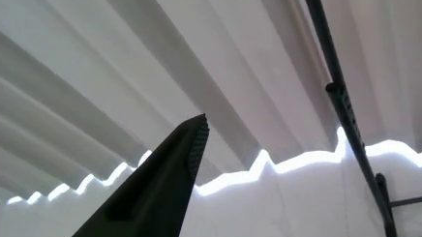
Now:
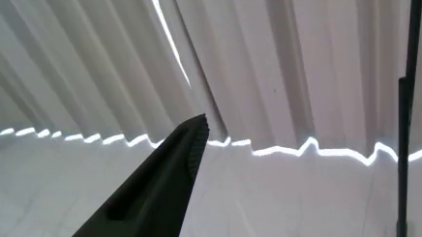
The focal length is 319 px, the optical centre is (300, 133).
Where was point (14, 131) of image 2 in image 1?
out of view
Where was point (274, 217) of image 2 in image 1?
[255, 212]
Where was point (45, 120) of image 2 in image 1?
out of view
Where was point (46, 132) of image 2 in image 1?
out of view
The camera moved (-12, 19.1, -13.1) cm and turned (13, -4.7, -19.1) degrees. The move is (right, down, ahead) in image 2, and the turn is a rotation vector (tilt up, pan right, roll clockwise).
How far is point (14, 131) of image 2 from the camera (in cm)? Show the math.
In image 1: out of view, so can't triangulate
Depth ≈ 212.4 cm
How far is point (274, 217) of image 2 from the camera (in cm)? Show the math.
In image 1: (255, 212)
Lens distortion: small
With the camera's turn undone = (255, 212) rotated by (-13, 4.7, 19.1) degrees = (241, 275)
Shift in y = 275 − 217 = 58 px
Pixels from centre = 275 − 133 = 142 px
Depth = (focal length × move down − pixels from centre × move ahead) / shift = (319 × 19.1 − 142 × (-13.1)) / 58 = (6092.9 − (-1860.2)) / 58 = 7953.1 / 58 = 137.1 cm
